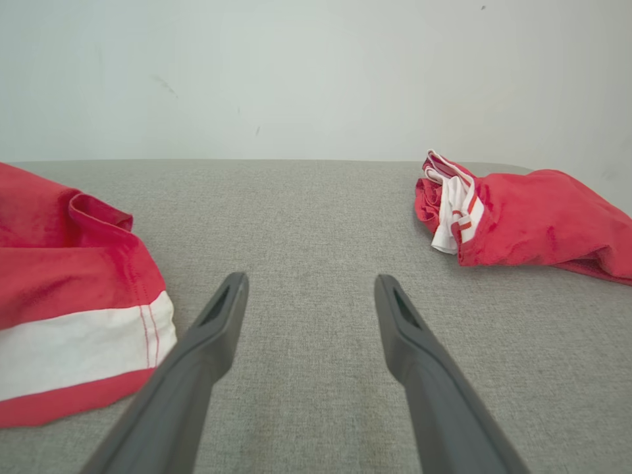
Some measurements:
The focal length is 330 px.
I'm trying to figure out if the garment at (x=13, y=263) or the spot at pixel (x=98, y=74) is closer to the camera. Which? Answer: the garment at (x=13, y=263)
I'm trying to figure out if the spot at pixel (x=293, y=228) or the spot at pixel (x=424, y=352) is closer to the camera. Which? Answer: the spot at pixel (x=424, y=352)
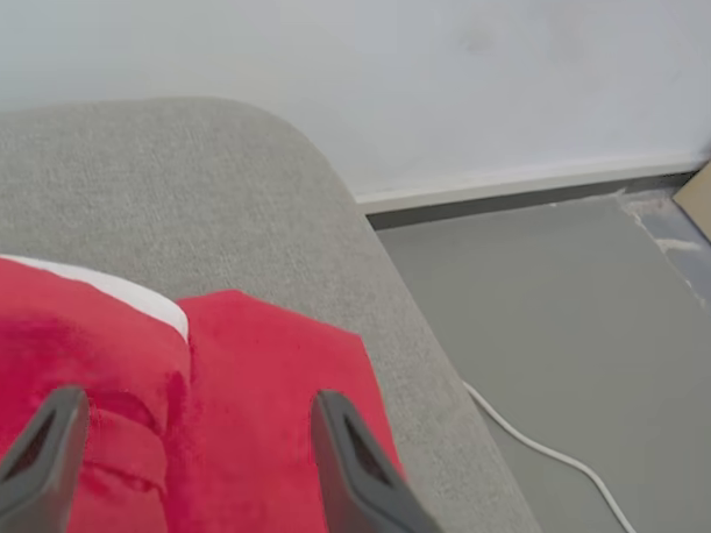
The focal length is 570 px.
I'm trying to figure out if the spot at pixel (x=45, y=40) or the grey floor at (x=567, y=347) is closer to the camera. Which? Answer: the spot at pixel (x=45, y=40)
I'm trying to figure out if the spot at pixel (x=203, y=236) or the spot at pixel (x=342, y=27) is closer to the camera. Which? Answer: the spot at pixel (x=203, y=236)
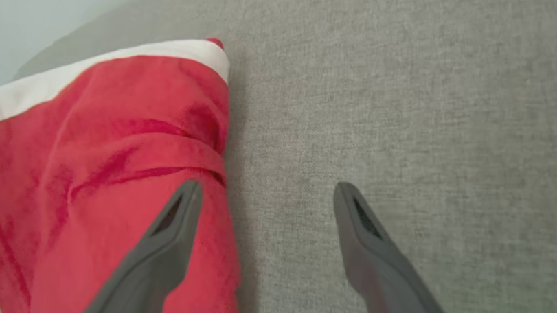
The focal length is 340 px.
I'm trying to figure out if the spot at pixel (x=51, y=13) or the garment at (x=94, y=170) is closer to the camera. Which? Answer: the garment at (x=94, y=170)
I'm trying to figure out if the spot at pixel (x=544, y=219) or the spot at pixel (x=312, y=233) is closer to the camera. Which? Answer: the spot at pixel (x=544, y=219)
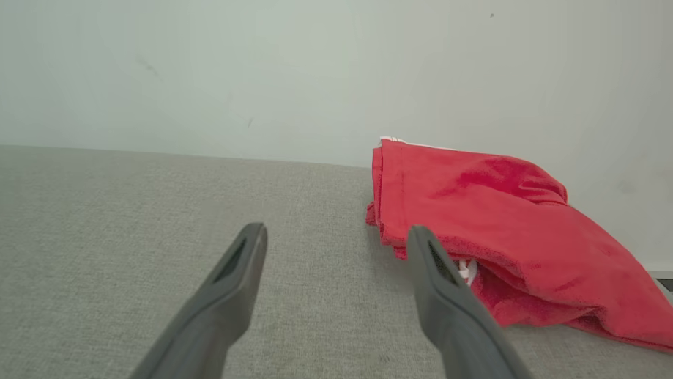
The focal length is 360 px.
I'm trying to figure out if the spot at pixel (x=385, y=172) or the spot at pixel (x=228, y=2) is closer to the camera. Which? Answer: the spot at pixel (x=385, y=172)
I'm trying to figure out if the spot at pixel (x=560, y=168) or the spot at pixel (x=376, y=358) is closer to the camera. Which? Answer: the spot at pixel (x=376, y=358)
